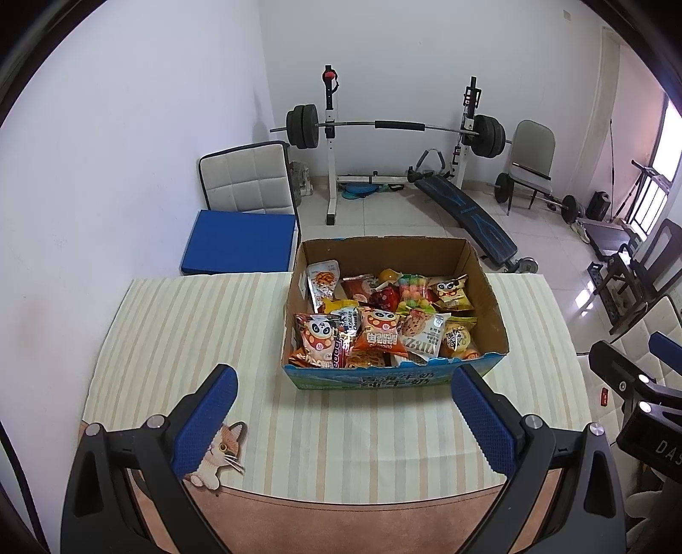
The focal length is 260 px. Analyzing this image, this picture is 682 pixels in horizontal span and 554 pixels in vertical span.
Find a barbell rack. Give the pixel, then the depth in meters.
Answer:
(331,160), 1.687 meters

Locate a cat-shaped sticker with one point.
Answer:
[220, 454]

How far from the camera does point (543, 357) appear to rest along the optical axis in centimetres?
41.1

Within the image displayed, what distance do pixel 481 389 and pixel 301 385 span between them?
34.5 cm

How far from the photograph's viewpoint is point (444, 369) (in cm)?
33.5

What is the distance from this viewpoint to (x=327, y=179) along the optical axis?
2083mm

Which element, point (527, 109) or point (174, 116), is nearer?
point (174, 116)

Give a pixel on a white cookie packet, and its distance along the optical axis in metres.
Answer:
[424,333], 0.404 metres

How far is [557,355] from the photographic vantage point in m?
0.408

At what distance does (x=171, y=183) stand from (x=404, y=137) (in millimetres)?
1656

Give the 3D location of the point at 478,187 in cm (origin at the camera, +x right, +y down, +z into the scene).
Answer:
(121.3, -91.0, 204.2)

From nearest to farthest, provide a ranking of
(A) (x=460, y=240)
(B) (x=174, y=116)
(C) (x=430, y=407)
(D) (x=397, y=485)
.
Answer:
(D) (x=397, y=485) < (C) (x=430, y=407) < (A) (x=460, y=240) < (B) (x=174, y=116)

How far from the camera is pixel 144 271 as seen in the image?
64.1cm

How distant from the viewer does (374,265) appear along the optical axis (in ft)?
1.703

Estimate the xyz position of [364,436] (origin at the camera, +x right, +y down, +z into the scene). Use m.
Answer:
(0.030, 0.231, 0.359)

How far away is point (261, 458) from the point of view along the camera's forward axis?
0.334 metres

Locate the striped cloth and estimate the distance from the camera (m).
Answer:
(205, 324), 0.496 m

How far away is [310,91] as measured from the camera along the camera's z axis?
1500 mm

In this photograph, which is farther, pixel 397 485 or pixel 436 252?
pixel 436 252

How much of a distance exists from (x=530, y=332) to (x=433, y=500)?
38.2 centimetres

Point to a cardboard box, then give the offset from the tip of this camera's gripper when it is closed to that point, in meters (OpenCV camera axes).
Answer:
[394, 337], offset (0.074, 0.039, 0.249)

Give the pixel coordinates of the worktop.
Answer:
(324, 518)

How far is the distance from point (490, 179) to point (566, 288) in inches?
47.04
